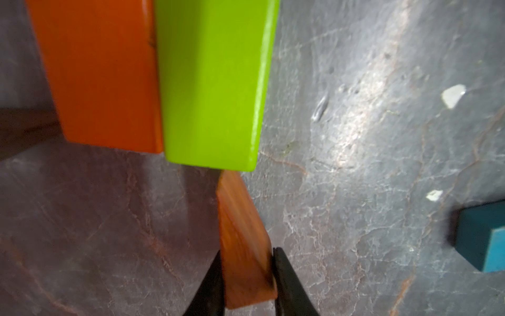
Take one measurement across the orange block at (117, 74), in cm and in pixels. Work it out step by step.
Physical size: about 3.0 cm
Endpoints: (47, 80), (156, 71)
Apparent size = sqrt((156 - 47)^2 + (80 - 71)^2) = 109 px
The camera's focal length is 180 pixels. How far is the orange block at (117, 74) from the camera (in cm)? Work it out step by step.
Distance from the camera = focal length * physical size / apparent size = 180 * 3.0 / 109 = 5.0 cm
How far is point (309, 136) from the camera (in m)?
0.083
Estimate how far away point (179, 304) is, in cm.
13.7
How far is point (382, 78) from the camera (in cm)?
7.3
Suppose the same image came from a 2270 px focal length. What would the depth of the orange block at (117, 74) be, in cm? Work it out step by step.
Distance from the camera = focal length * physical size / apparent size = 2270 * 3.0 / 109 = 62.5 cm
